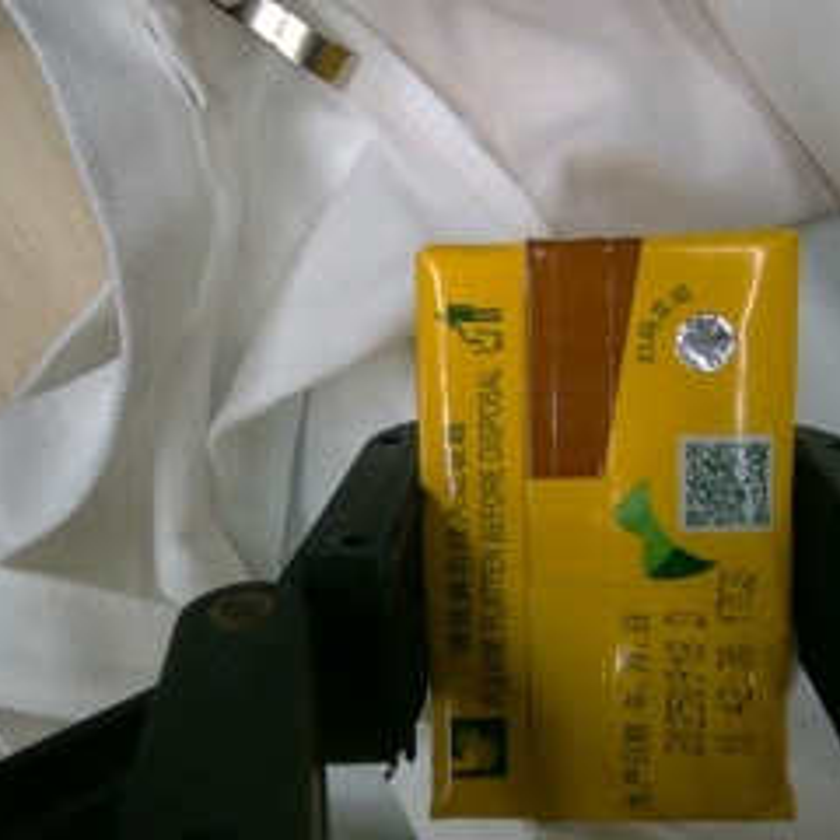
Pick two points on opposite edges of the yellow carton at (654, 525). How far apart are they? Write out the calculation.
Actual size ≈ 3.9 cm
Endpoints: (428, 525), (789, 525)
Size in pixels = 789 - 428 = 361 px
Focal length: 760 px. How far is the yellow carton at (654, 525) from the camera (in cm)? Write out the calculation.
Depth = focal length · actual size / size in pixels = 760 · 3.9 / 361 = 8.2 cm
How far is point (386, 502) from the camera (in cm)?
7.9
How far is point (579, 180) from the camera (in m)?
0.15
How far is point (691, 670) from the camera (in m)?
0.08
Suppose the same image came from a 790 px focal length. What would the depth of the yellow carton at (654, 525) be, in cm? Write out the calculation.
Depth = focal length · actual size / size in pixels = 790 · 3.9 / 361 = 8.5 cm
